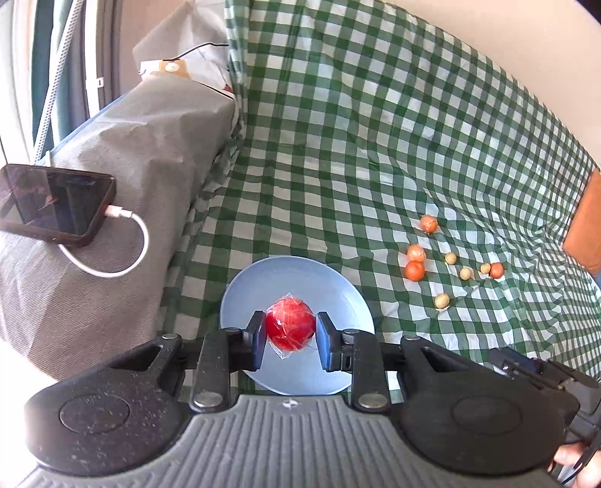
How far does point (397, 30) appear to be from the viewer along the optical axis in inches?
18.72

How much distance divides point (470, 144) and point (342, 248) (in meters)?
0.536

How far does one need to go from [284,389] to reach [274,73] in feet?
1.993

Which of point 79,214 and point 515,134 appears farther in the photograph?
point 515,134

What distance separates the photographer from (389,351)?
9.2 centimetres

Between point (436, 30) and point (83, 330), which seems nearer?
point (83, 330)

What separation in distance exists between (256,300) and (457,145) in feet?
2.221

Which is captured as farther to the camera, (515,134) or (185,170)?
(515,134)

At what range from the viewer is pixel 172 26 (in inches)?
17.70

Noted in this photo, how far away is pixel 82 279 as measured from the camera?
0.171 metres

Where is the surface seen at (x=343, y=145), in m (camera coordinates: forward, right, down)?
(0.614, 0.120, -0.246)

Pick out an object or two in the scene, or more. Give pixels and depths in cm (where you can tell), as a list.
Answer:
- grey covered armrest (142, 158): 26.2 cm
- red fruit (290, 329): 13.2 cm
- black phone (52, 202)
- orange cushion (586, 233)
- white cable (146, 240)
- light blue plate (331, 280): 39.7 cm

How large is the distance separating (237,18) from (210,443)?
0.674m

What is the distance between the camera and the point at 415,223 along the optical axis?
58.1cm

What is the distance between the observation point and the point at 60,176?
0.606 ft

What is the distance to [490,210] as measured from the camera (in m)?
0.690

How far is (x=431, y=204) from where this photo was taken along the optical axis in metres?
0.610

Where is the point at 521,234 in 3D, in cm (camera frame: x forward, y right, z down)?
(69.2, 76.0, -5.1)
